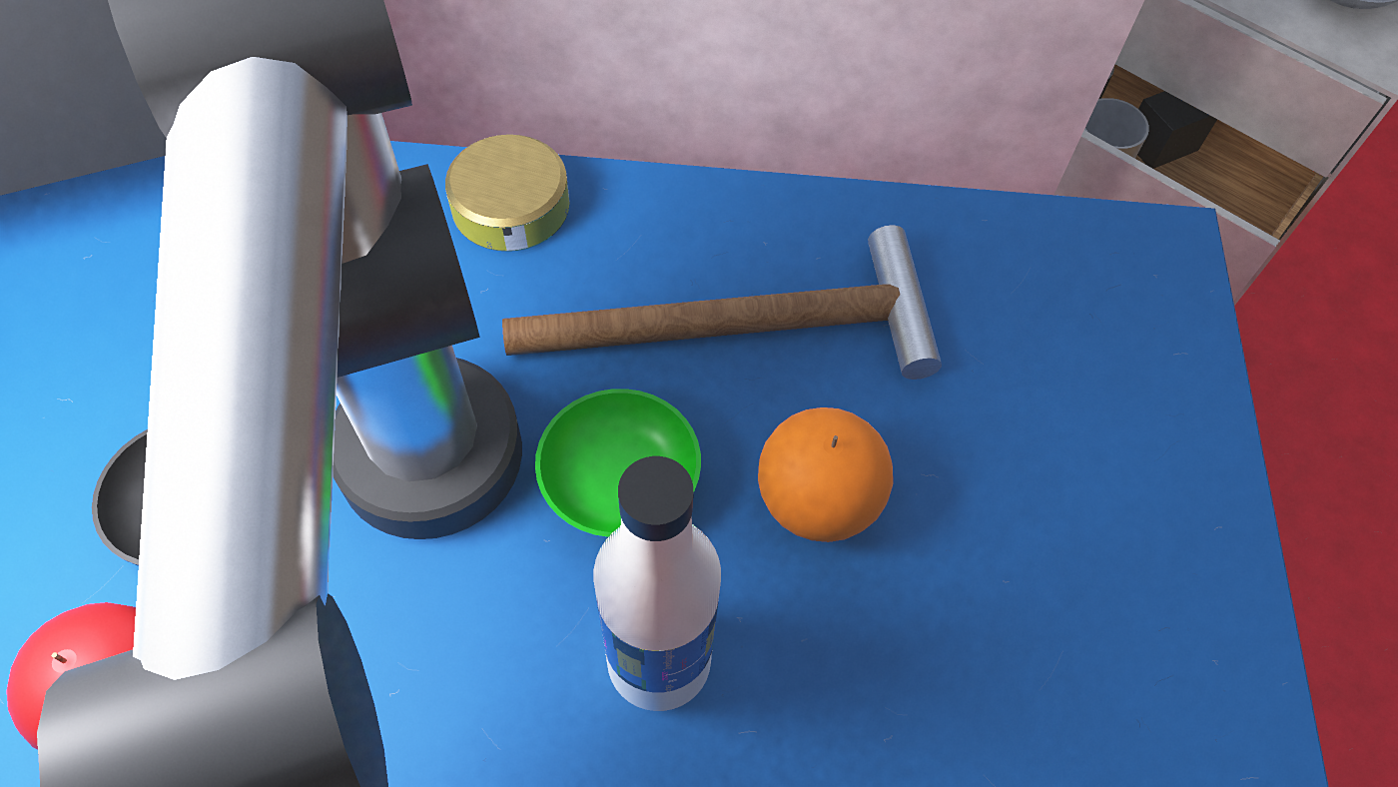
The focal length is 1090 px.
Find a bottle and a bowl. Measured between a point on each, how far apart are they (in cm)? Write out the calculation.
Bottle: at (657, 589), depth ≈ 47.7 cm
Bowl: at (603, 451), depth ≈ 69.4 cm
Offset in the image plane ≈ 6.5 cm
Depth offset = 69.4 − 47.7 = 21.7 cm
Distance = √(offset in the image plane² + depth offset²) = √(6.5² + 21.7²) = 22.7 cm
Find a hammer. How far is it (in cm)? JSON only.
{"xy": [756, 315], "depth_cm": 72.6}
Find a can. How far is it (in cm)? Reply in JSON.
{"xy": [507, 192], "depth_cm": 75.8}
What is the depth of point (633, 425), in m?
0.701
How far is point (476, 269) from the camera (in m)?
0.768
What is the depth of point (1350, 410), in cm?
178.2
